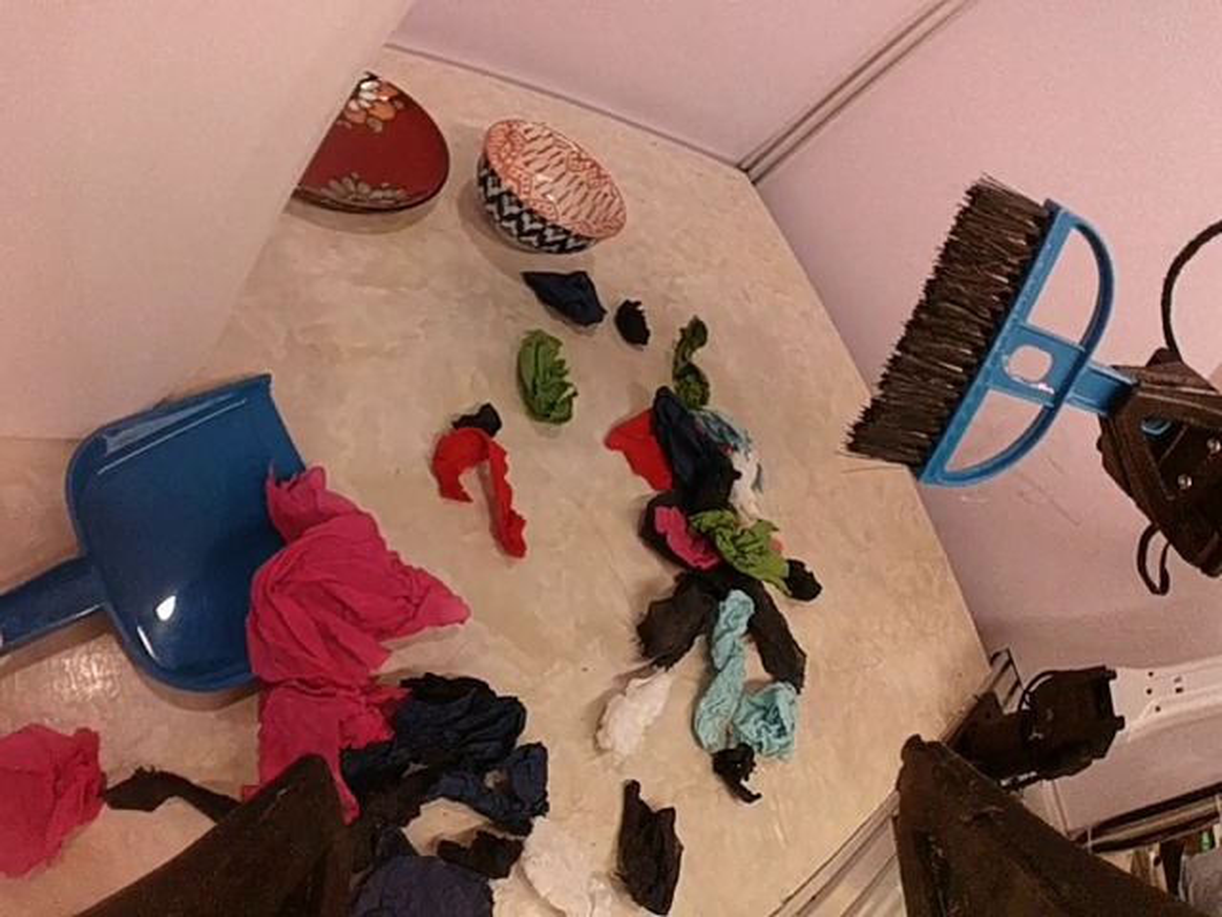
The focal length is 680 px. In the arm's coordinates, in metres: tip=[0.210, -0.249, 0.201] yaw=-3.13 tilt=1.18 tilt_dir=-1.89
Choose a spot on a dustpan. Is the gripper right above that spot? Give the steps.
Dustpan: pixel (174, 526)
Where the gripper would land: (311, 818)
Gap right in the picture ~ -0.080 m
Gap up in the picture ~ 0.103 m
Picture right, in the arm's axes = (cos(yaw), sin(yaw)) = (cos(-3.13), sin(-3.13)) = (-1.000, -0.012)
Picture up, in the arm's axes = (-sin(yaw), cos(yaw)) = (0.012, -1.000)
Move = gap right * picture right + gap up * picture up = -0.080 * (-1.000, -0.012) + 0.103 * (0.012, -1.000) = (0.081, -0.102) m
New position = tip + move = (0.210, -0.249) + (0.081, -0.102) = (0.291, -0.351) m
Length of the move = sqrt(0.081**2 + (-0.102)**2) = 0.130 m
Lined up (within 0.02 m)? 0.130 >= 0.02, so no
